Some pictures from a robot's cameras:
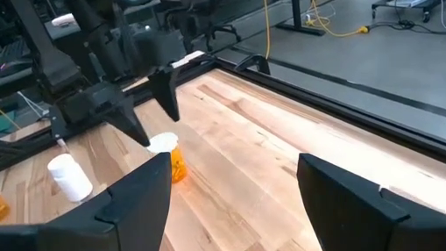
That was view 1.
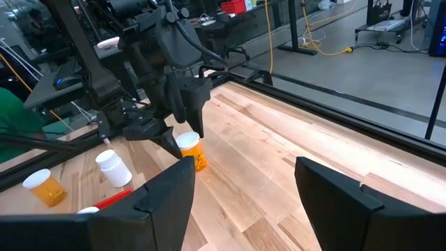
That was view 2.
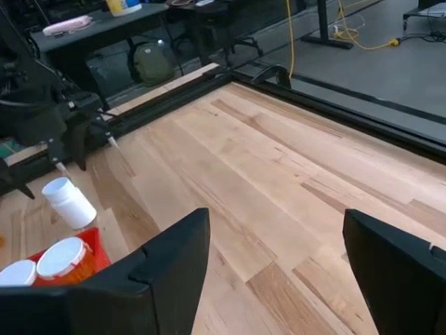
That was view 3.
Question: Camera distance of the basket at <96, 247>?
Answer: 0.34 m

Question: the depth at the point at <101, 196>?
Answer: 0.51 m

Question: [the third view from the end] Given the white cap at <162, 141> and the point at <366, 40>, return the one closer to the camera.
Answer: The white cap at <162, 141>

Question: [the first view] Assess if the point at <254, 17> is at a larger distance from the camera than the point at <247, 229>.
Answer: Yes

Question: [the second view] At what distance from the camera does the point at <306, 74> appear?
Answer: 2.72 m

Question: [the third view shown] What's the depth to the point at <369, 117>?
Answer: 0.44 m

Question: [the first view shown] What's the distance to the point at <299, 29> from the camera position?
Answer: 3.39 m

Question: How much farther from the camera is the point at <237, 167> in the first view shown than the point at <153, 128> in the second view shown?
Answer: 0.10 m

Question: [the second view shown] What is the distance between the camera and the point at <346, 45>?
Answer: 3.06 m

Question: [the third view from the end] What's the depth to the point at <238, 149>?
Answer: 0.46 m

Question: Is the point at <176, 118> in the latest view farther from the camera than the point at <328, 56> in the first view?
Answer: No

